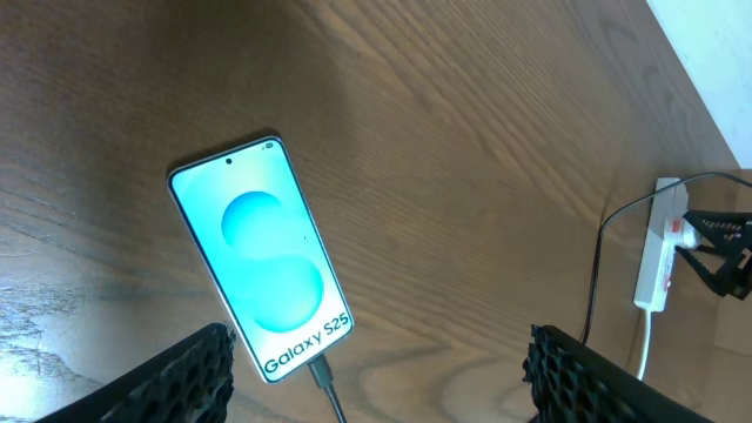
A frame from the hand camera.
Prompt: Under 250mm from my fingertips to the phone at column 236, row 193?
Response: yep

